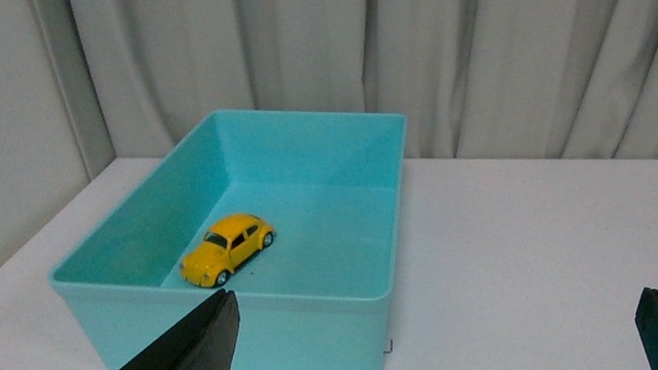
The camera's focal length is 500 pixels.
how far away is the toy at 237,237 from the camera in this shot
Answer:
About 475 mm.
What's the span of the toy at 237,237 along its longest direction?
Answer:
About 89 mm.
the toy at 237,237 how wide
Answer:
About 46 mm.
